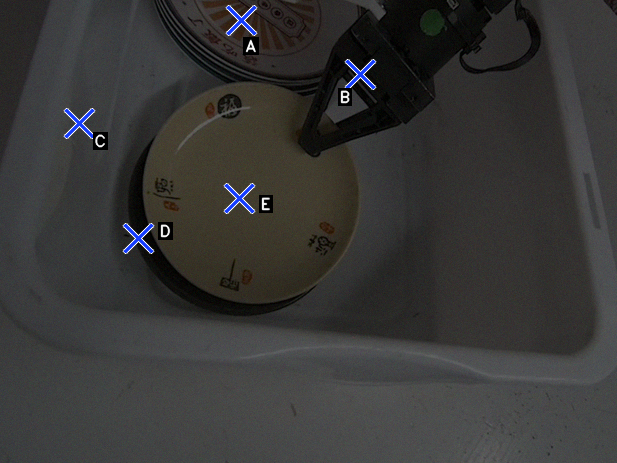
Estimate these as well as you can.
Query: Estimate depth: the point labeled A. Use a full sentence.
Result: Measured from the camera, the point labeled A is 426 mm away.
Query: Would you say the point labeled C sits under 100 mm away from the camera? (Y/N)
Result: N
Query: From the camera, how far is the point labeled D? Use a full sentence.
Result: Measured from the camera, the point labeled D is 341 mm away.
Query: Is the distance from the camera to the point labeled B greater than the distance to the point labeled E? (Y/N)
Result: N
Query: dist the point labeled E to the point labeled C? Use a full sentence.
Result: Measured point to point, the point labeled E and the point labeled C are 145 mm apart.
